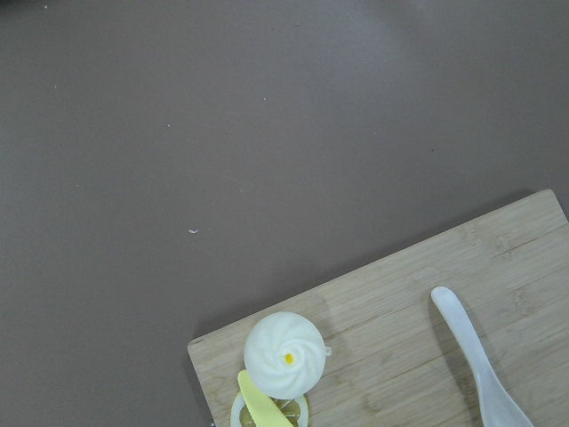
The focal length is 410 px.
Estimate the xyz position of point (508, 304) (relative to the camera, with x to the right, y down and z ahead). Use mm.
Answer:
(182, 72, 336)

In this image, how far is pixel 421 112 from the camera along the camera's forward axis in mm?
375

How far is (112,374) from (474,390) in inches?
11.13

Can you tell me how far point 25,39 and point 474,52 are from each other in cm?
40.8

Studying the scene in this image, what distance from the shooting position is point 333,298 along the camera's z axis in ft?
1.079

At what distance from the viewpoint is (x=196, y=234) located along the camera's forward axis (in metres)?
0.344

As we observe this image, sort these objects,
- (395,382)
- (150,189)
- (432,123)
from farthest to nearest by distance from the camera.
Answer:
(432,123), (150,189), (395,382)

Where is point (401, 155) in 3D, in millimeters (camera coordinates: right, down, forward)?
(103, -54, 367)

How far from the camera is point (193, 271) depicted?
1.111 feet

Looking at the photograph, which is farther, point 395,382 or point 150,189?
point 150,189

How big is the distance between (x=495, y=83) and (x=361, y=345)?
27.0 cm

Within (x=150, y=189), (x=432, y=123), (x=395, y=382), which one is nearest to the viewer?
(x=395, y=382)

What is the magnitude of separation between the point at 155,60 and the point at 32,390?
289 millimetres

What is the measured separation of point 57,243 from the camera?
1.101 feet

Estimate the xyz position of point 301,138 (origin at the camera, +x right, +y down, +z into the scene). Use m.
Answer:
(0.015, -0.068, 0.364)

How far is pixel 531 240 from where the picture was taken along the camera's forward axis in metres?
0.346

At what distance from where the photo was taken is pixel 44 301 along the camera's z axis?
1.075 feet

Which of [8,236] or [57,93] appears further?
[57,93]

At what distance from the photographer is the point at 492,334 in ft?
1.087

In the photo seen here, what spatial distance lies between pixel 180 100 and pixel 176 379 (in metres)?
0.232

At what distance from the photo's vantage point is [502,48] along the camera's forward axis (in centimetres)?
39.0

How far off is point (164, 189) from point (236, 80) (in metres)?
0.117

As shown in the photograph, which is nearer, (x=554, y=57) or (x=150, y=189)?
(x=150, y=189)
